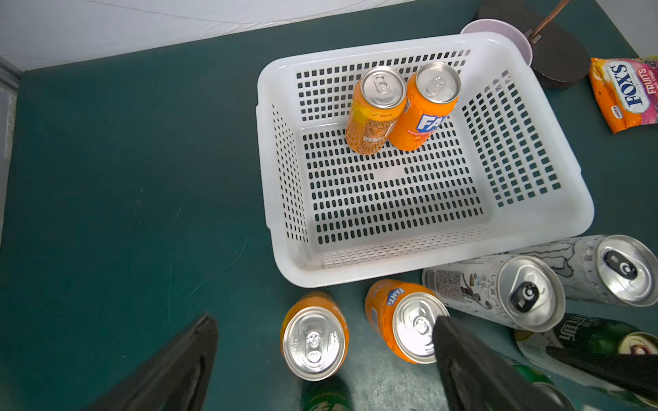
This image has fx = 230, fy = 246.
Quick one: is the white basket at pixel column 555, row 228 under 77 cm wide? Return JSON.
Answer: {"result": true}
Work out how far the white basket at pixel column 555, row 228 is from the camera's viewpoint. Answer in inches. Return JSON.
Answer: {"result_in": 9.4}
